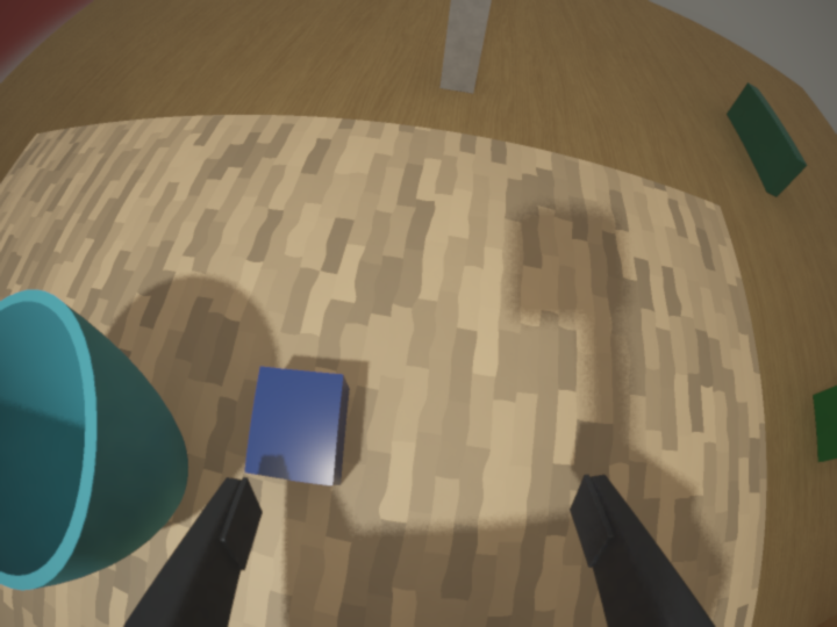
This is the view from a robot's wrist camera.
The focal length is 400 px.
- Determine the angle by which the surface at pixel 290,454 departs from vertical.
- 90°
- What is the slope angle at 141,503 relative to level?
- 83°
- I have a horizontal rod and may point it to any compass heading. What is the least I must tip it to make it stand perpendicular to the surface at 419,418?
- 90°
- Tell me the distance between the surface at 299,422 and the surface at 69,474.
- 117 millimeters
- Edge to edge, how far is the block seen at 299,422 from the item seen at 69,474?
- 25 millimeters
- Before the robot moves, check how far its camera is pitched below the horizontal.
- 65°
